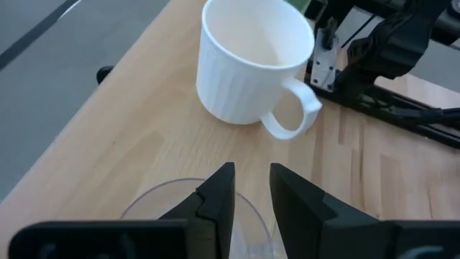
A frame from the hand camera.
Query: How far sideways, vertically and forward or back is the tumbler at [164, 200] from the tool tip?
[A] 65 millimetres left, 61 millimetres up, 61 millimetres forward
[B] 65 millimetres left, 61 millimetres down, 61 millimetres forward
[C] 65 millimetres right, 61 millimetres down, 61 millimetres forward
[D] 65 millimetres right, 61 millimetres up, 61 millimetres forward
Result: [B]
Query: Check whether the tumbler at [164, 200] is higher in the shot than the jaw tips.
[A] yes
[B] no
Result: [B]
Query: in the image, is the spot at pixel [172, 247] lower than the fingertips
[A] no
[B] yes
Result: [B]
